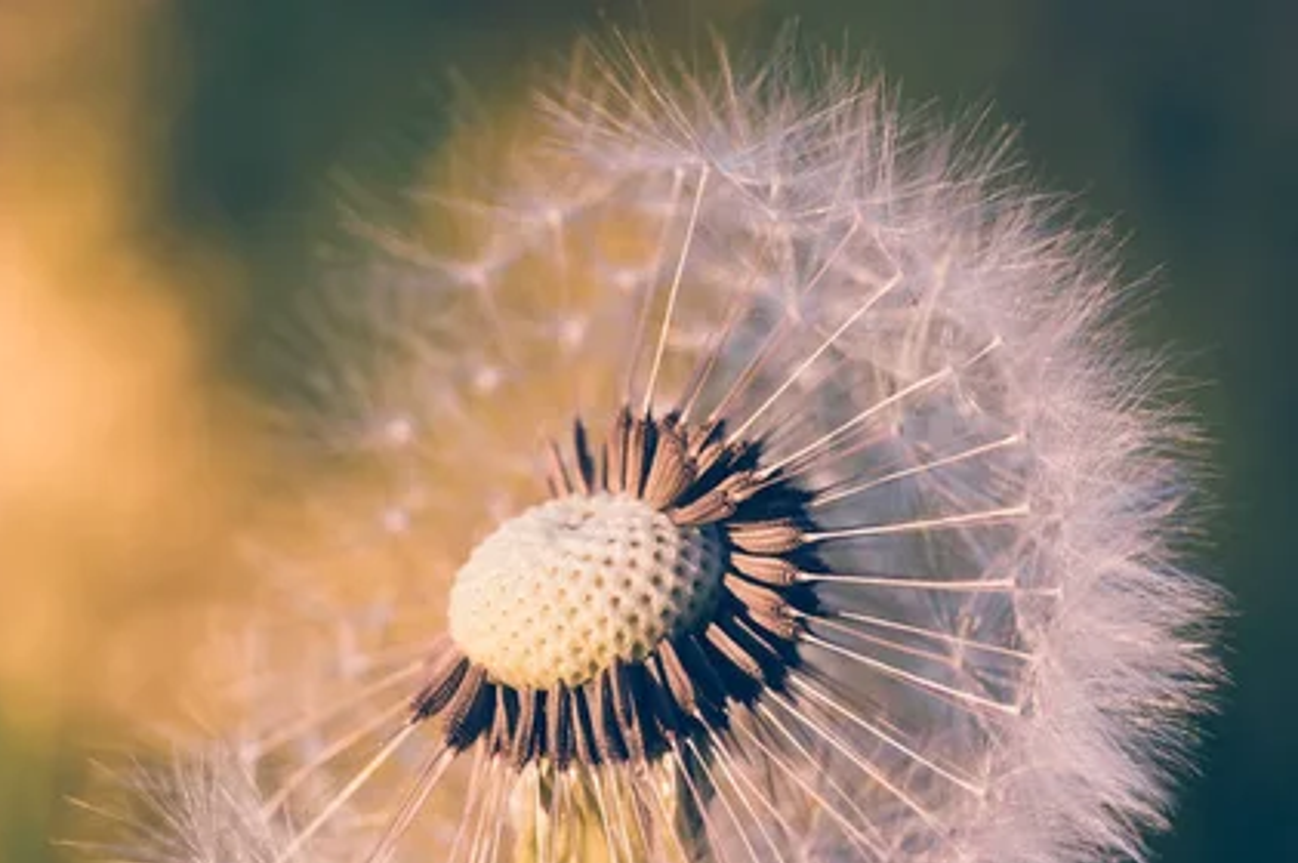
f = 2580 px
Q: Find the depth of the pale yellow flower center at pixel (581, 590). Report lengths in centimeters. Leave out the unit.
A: 9.9
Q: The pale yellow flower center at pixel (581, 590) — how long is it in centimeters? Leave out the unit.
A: 1.1
